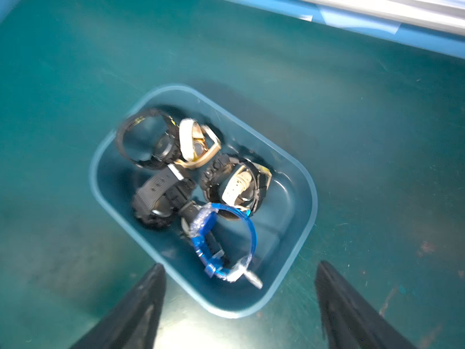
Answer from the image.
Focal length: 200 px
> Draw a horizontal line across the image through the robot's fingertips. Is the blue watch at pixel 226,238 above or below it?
Above.
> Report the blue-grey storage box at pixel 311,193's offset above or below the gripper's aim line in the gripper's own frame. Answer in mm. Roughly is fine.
Down: 30 millimetres.
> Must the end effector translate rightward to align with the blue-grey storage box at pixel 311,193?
Yes.
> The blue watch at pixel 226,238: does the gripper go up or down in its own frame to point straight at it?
Down.
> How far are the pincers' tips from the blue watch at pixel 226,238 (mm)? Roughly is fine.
175 millimetres.
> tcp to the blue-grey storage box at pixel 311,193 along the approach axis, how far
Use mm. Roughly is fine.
117 millimetres.
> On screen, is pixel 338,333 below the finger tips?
Yes.
